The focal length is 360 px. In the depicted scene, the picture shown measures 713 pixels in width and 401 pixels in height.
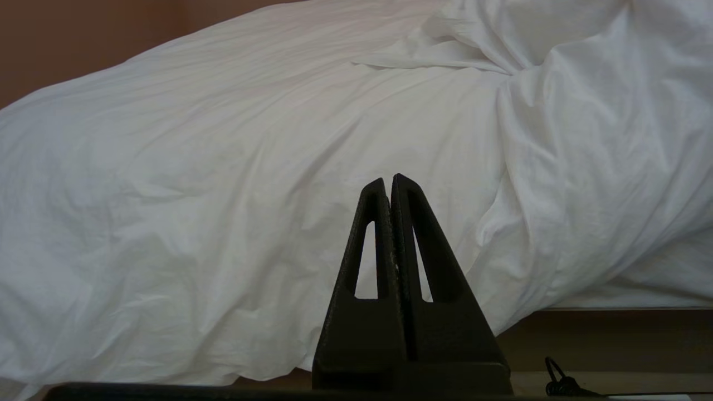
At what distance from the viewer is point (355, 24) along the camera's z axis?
102.8cm

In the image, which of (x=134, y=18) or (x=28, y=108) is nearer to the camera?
(x=28, y=108)

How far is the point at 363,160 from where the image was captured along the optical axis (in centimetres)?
44.6

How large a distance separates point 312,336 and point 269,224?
158 millimetres

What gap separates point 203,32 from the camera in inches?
45.94

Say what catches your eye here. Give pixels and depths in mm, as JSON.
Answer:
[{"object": "duvet", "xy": [222, 184], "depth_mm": 457}]

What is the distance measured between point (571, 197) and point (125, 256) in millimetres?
526

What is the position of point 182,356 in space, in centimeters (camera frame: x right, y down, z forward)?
(-22.9, 19.8, 46.1)

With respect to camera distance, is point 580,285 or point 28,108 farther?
point 28,108

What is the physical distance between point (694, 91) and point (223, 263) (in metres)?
0.532

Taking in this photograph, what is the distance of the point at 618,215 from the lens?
14.15 inches

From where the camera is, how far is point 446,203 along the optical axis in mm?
433

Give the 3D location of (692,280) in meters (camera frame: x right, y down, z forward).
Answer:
(0.436, 0.100, 0.468)

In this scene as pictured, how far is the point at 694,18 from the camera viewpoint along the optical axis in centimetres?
34.7

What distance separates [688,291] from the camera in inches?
18.75

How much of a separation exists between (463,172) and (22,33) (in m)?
1.937

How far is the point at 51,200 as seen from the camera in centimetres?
48.1

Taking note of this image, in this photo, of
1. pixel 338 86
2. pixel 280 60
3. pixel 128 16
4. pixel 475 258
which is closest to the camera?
pixel 475 258
